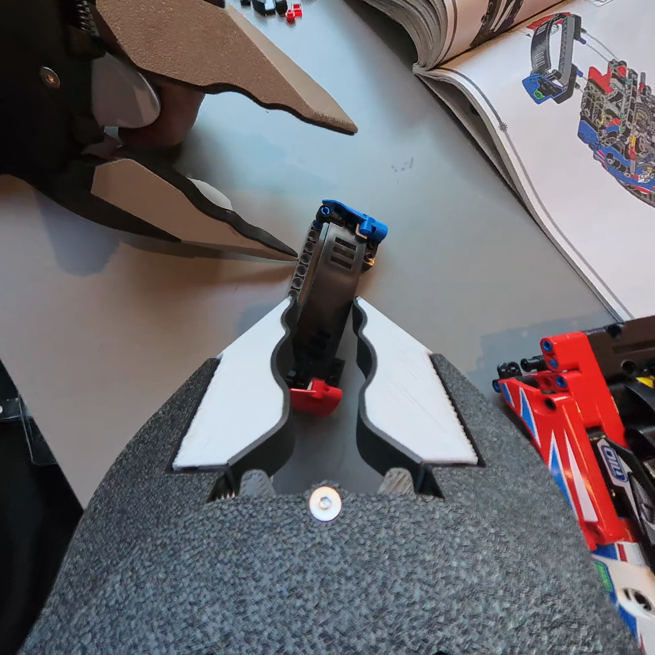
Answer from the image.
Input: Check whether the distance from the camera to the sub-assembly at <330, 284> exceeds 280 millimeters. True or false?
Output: False.
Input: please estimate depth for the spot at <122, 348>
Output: The spot at <122, 348> sits about 16.5 centimeters away.
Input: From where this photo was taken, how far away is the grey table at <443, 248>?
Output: Estimated at 18.0 centimeters.
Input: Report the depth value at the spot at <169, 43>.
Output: 10.0 centimeters.
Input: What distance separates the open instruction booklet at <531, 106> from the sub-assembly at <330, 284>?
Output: roughly 18.5 centimeters
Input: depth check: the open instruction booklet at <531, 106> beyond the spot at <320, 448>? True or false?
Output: True.
